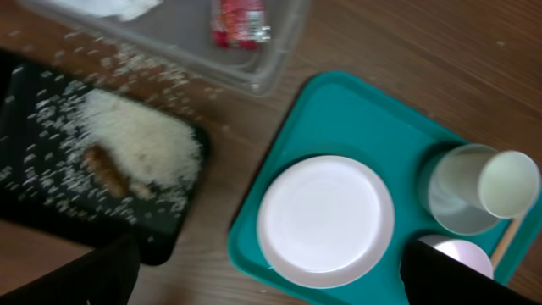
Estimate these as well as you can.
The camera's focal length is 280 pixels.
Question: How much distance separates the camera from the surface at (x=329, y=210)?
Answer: About 38.6 cm.

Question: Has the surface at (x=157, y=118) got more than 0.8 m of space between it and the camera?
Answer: no

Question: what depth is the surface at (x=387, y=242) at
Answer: It's about 38.8 cm away.

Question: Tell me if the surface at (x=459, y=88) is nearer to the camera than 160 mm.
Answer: no

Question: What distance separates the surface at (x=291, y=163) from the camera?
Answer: It's about 37.7 cm away.

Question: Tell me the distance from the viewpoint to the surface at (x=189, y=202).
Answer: Somewhere near 37.0 cm.

